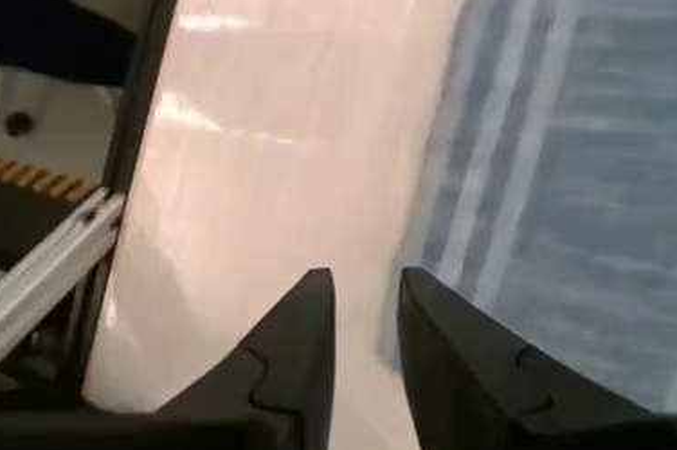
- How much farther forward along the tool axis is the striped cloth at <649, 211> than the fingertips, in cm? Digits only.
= 9.5
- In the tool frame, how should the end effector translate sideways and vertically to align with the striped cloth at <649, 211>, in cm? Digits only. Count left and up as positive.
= -11.0, -2.1
